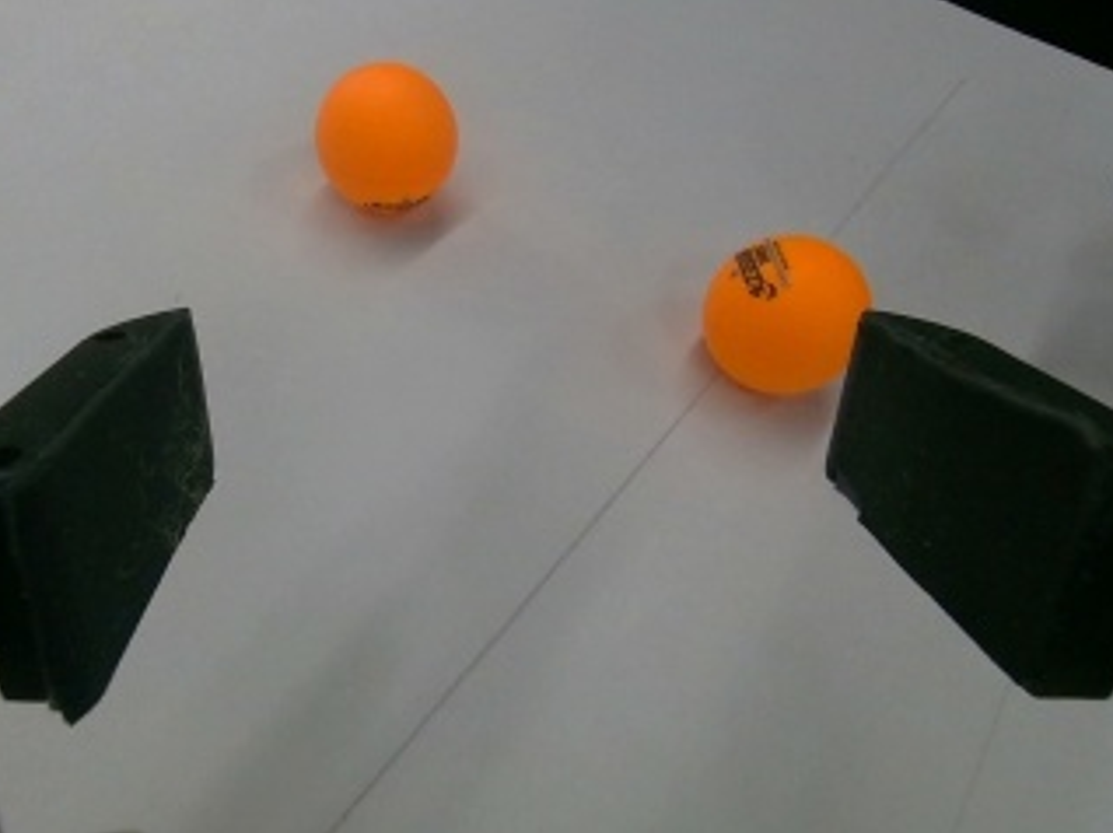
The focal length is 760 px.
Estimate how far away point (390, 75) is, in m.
0.201
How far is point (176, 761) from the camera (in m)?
0.139
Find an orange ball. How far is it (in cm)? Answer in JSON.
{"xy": [789, 288], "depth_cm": 17.7}
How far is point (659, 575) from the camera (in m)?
0.172
